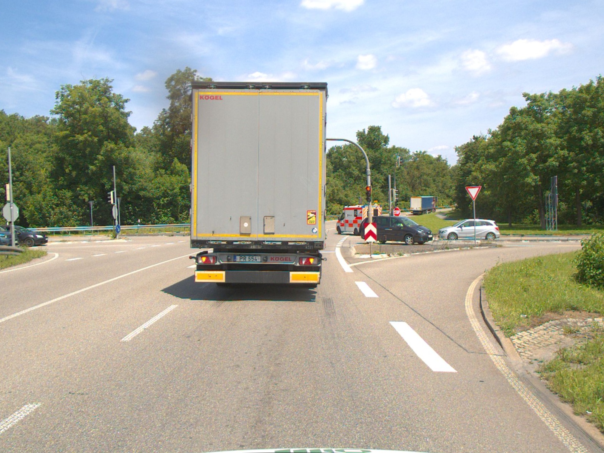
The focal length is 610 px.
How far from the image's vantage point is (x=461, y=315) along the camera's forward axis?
1012 cm

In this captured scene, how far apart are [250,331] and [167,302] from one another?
357 centimetres

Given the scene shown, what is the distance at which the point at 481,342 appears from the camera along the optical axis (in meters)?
7.93

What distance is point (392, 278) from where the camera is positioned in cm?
1639

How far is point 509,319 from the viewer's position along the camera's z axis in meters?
8.79

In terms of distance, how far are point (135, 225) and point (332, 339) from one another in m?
58.2

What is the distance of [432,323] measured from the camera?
30.5ft

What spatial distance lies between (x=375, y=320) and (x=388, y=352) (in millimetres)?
2259

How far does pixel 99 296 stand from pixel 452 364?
25.8 ft

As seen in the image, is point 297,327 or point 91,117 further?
point 91,117

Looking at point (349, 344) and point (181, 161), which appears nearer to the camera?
point (349, 344)

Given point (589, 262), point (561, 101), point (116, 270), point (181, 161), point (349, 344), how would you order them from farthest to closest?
point (181, 161) > point (561, 101) > point (116, 270) > point (589, 262) > point (349, 344)

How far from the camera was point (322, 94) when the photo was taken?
11.4 meters

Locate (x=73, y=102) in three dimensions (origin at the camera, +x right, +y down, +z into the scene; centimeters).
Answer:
(-2179, -1125, 5762)

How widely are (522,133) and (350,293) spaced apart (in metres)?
48.5

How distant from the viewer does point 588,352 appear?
6.97m

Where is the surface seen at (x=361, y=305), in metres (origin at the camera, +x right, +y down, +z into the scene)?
(1.07, 1.36, 11.02)

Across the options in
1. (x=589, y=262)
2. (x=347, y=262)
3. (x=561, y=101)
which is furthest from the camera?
(x=561, y=101)

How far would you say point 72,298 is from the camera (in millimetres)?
11891

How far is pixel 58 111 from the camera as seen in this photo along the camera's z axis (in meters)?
57.1

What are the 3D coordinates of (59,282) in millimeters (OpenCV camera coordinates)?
(-5908, 1316, 14778)

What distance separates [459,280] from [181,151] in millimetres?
59264

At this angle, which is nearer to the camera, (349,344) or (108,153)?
(349,344)
